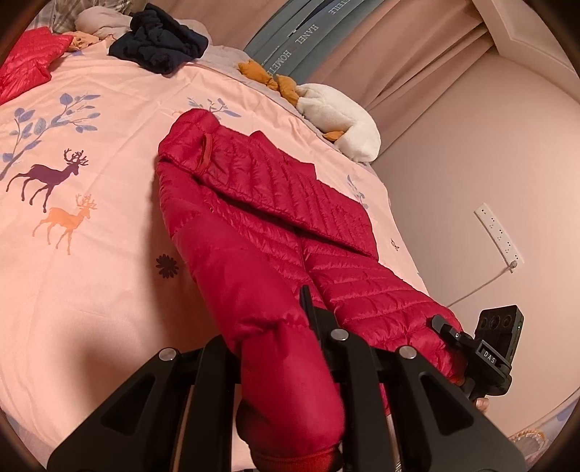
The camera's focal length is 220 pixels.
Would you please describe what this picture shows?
A black gripper is at a red garment spread over a peach sheet with deer and leaf designs, with a dark bundled garment, a red cushion-like item and a white and orange plush toy further back.
I need to know which is nearer the camera, point <431, 183> or the red jacket at <260, 226>.
The red jacket at <260, 226>.
What distance separates point <118, 304> from the camera (centimeters)?
Roughly 12.5 cm.
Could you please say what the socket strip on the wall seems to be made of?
White plastic
Out of point <264, 51> and point <115, 329>, which one is the farther away?
Point <264, 51>.
Depth to point <220, 163>, please. Answer in centimeters.
Roughly 24.3 cm.
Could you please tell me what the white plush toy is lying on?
The white plush toy is lying on the bed.
